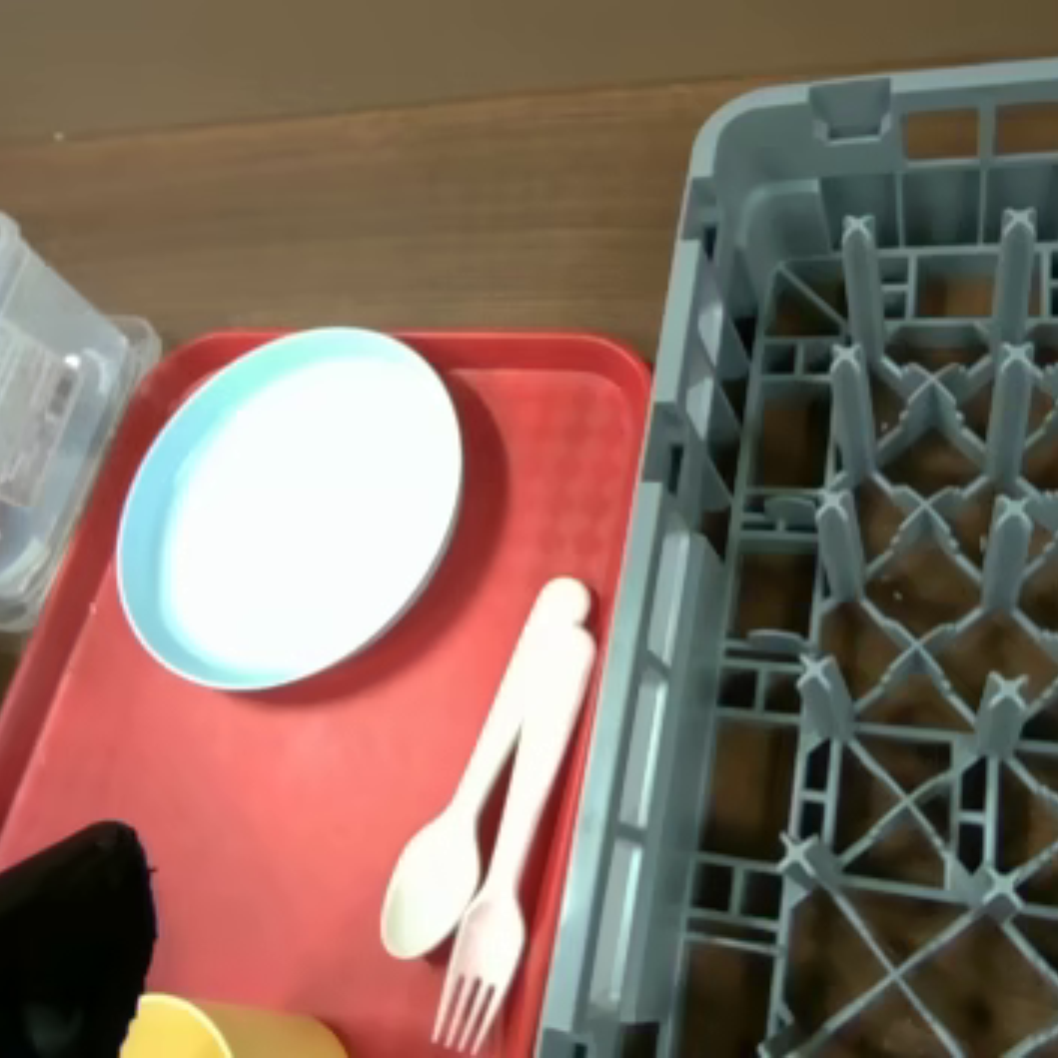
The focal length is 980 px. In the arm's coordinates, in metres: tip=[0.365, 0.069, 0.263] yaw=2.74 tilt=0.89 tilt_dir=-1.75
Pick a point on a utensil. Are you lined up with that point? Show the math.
Utensil: at (436, 873)
Spot straight below the gripper: (820, 939)
Offset right in the image ≈ -0.140 m
Offset up in the image ≈ 0.023 m
Image right, in the arm's axes = (cos(yaw), sin(yaw)) = (cos(2.74), sin(2.74)) = (-0.920, 0.391)
Image up, in the arm's axes = (-sin(yaw), cos(yaw)) = (-0.391, -0.920)
Move = offset right · image right + offset up · image up = -0.140 · (-0.920, 0.391) + 0.023 · (-0.391, -0.920) = (0.120, -0.076) m
New position = tip + move = (0.365, 0.069) + (0.120, -0.076) = (0.485, -0.007) m
Length of the move = √(0.120² + (-0.076)²) = 0.142 m
Lined up (within 0.02 m)? 0.142 ≥ 0.02, so no
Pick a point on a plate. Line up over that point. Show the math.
Plate: at (292, 508)
Spot straight below the gripper: (820, 939)
Offset right in the image ≈ -0.235 m
Offset up in the image ≈ 0.191 m
Image right, in the arm's axes = (cos(yaw), sin(yaw)) = (cos(2.74), sin(2.74)) = (-0.920, 0.391)
Image up, in the arm's axes = (-sin(yaw), cos(yaw)) = (-0.391, -0.920)
Move = offset right · image right + offset up · image up = -0.235 · (-0.920, 0.391) + 0.191 · (-0.391, -0.920) = (0.142, -0.268) m
New position = tip + move = (0.365, 0.069) + (0.142, -0.268) = (0.507, -0.199) m
Length of the move = √(0.142² + (-0.268)²) = 0.303 m
Lined up to begin with (within 0.02 m)? 0.303 ≥ 0.02, so no
